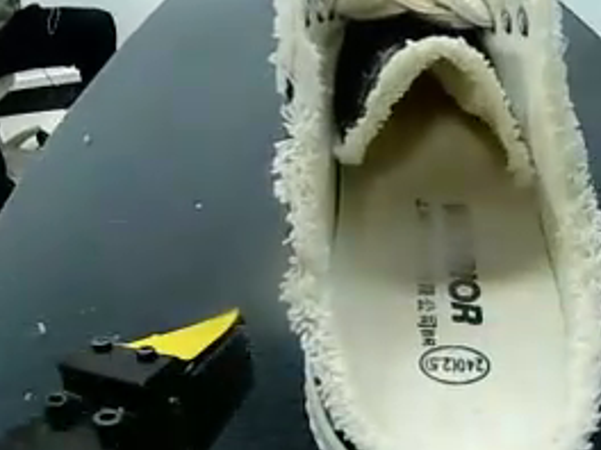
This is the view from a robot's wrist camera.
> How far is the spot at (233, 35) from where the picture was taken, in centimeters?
33.4
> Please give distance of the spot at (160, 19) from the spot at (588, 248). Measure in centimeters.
38.9
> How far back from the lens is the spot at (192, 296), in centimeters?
17.1
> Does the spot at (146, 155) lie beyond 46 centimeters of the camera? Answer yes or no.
no
